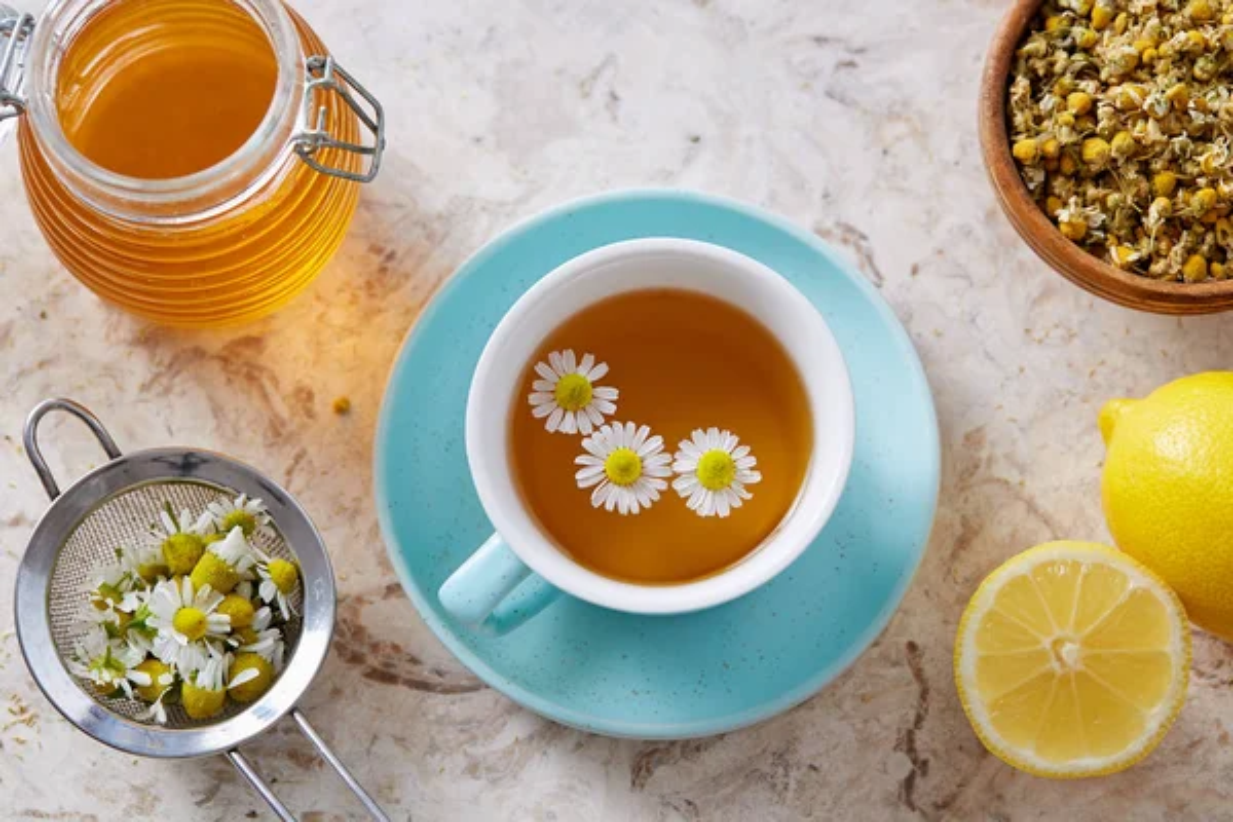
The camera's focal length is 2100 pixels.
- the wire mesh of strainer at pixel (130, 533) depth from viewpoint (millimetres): 577
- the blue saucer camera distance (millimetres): 547
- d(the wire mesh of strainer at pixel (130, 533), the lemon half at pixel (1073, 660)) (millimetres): 258
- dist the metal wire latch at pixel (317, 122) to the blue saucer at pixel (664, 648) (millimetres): 161
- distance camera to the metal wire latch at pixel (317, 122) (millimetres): 519
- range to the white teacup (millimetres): 519
